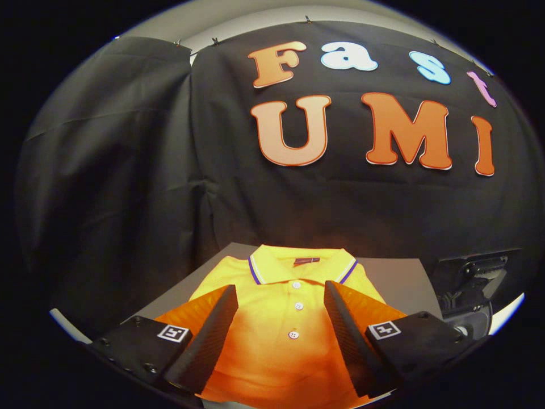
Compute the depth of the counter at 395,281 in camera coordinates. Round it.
22 cm
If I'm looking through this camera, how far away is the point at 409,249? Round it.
63 cm
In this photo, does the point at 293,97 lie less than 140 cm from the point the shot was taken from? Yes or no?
yes
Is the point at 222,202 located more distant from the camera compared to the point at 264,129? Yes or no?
yes
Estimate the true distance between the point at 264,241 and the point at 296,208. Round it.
27 cm
